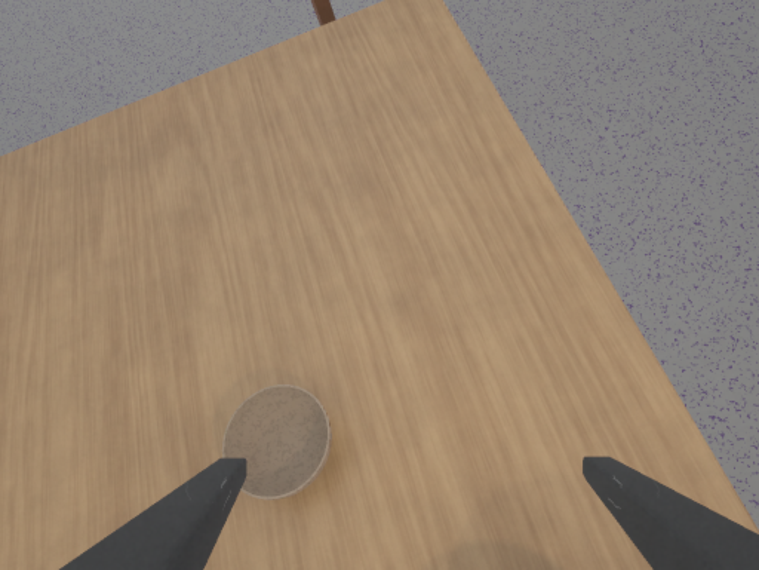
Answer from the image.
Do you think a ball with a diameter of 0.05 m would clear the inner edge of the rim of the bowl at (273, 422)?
yes
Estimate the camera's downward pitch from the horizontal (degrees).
about 59°
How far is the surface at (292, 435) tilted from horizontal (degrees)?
about 0°
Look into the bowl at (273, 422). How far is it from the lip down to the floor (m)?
about 0.03 m
